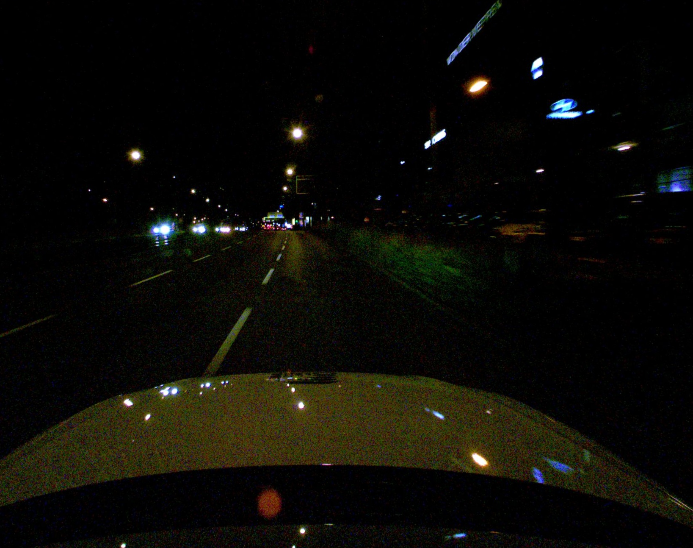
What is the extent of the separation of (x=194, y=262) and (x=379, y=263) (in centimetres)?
683

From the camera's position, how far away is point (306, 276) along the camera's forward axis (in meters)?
11.1

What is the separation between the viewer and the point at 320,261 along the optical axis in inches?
604

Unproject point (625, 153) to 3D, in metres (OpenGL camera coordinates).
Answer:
(15.69, 6.80, -24.56)

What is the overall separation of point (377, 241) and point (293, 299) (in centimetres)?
1065

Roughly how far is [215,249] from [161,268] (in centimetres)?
797

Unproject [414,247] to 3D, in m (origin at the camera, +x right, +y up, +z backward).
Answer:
(1.78, 0.72, -11.25)

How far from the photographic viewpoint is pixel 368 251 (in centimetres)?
1743

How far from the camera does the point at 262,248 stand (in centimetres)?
2186

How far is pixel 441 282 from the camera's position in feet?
26.7

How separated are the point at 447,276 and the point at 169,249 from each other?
1709 cm

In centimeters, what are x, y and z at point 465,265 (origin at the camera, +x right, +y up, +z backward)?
(229, 18, -836)

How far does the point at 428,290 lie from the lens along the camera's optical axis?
8.13 metres

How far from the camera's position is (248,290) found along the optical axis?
29.4ft

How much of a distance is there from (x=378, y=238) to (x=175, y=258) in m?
8.61

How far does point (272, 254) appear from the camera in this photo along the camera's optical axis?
60.0 ft

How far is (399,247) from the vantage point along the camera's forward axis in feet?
42.4
